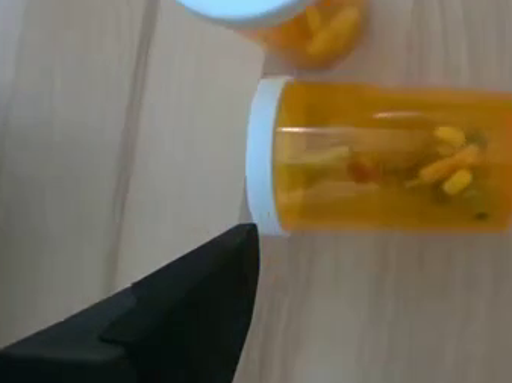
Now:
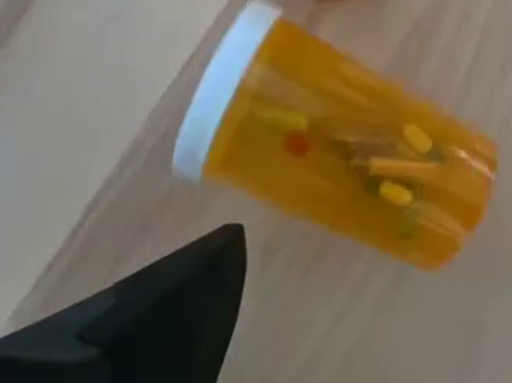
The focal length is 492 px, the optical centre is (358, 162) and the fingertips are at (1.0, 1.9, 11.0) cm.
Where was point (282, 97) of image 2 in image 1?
[316, 141]
